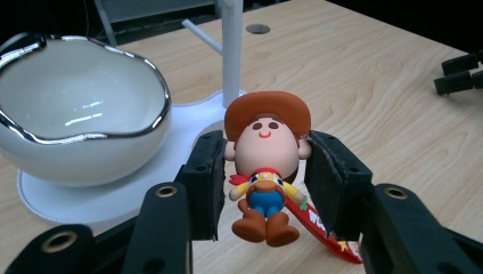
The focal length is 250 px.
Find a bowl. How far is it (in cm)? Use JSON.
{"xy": [86, 99], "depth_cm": 25.1}
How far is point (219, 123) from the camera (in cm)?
29.3
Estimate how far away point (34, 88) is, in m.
0.223
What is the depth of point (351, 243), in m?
0.202
